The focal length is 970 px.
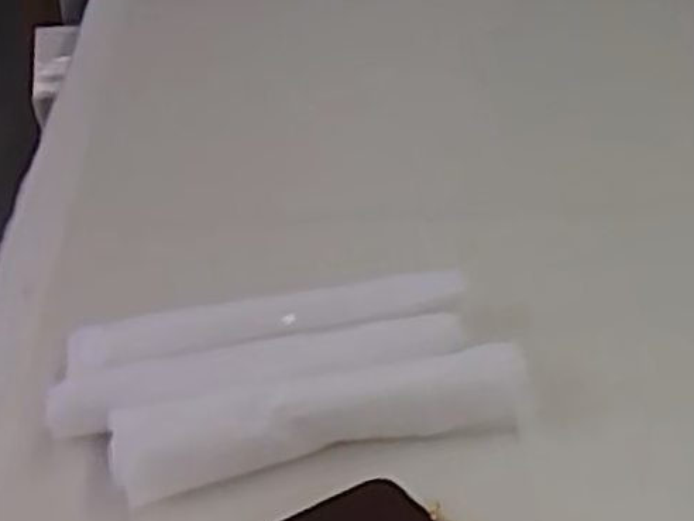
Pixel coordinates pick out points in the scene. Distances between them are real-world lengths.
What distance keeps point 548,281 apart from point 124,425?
0.551 metres

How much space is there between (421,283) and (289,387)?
16.5cm

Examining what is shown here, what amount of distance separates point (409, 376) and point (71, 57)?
1264mm

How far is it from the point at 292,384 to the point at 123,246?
4.325 ft

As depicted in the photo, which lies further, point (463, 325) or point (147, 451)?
point (463, 325)

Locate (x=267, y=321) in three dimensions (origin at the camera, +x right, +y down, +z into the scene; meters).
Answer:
(-0.060, 0.046, 0.777)

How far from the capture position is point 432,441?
735 millimetres

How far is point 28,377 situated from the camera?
2.470 ft

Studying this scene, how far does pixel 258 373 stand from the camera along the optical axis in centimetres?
72.5

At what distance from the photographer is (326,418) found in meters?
0.698

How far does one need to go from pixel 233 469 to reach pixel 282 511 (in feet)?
0.175

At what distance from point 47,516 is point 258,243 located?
1311 millimetres

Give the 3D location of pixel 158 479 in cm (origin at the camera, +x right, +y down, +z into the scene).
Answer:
(-12.3, 14.4, 68.1)

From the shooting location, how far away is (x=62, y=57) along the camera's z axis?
178.4 cm

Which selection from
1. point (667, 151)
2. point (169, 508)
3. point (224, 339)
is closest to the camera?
point (169, 508)

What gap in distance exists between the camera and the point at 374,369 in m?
0.739

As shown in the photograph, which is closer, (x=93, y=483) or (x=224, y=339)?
(x=93, y=483)

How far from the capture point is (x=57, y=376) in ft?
2.461

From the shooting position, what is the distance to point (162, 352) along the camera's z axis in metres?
0.764

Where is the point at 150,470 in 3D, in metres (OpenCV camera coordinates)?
(-0.129, 0.138, 0.683)

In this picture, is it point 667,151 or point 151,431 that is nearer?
point 151,431

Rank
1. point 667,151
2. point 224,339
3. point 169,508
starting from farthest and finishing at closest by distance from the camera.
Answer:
point 667,151
point 224,339
point 169,508

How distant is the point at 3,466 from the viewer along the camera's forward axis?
70.3 cm
